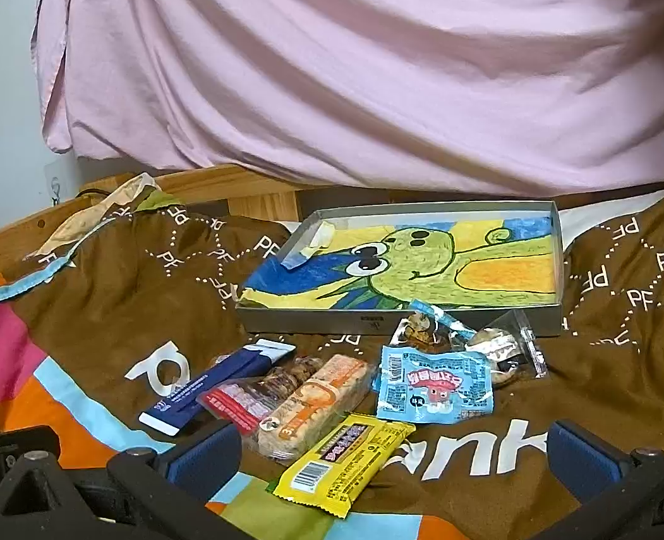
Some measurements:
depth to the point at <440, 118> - 61.2 centimetres
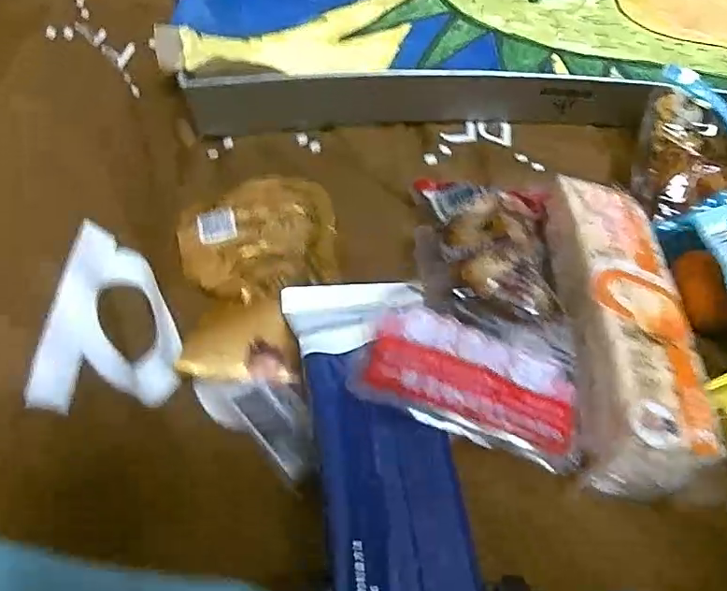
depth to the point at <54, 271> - 19.5 centimetres
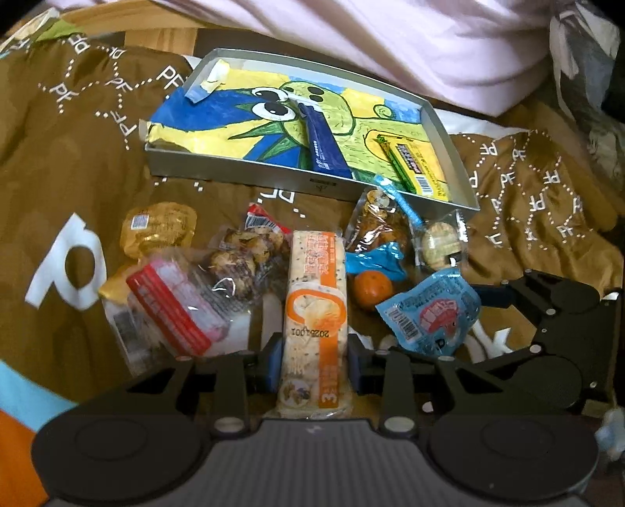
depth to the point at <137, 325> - 13.7 centimetres
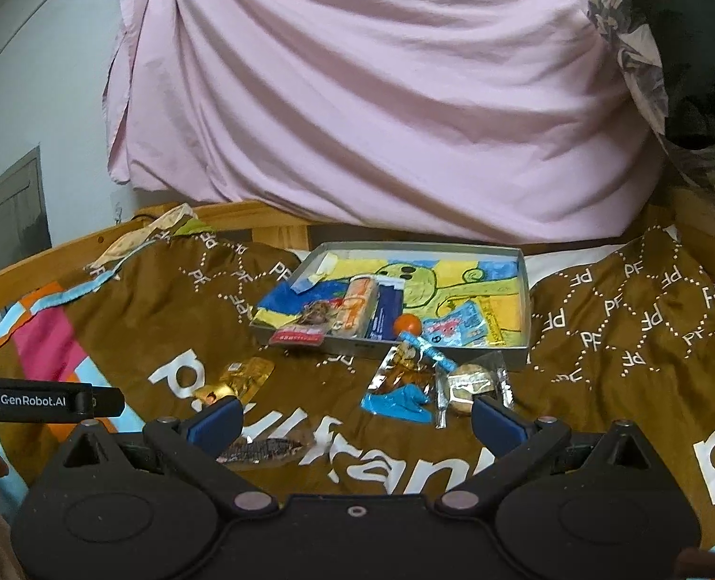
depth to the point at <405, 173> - 54.5 centimetres
